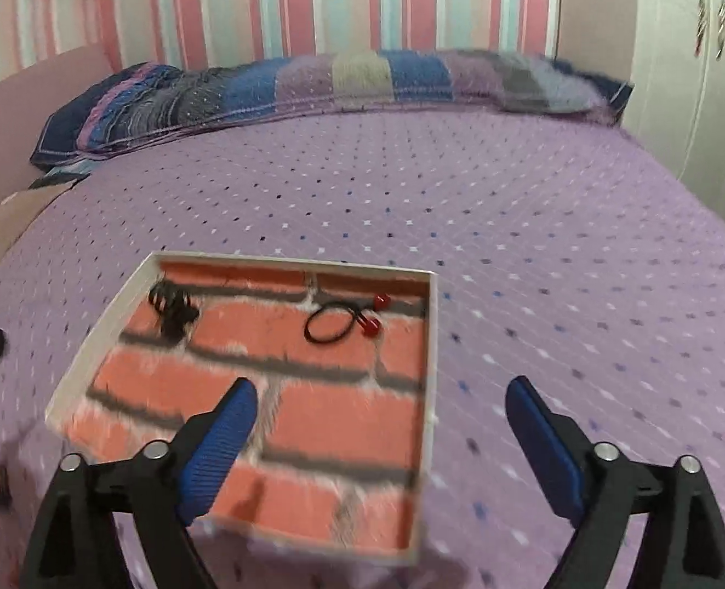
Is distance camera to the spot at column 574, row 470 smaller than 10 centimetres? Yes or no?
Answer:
yes
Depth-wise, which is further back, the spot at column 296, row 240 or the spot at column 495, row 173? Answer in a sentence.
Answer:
The spot at column 495, row 173 lies farther out.
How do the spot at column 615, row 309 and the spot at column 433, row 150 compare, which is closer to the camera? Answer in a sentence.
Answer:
The spot at column 615, row 309 is closest.
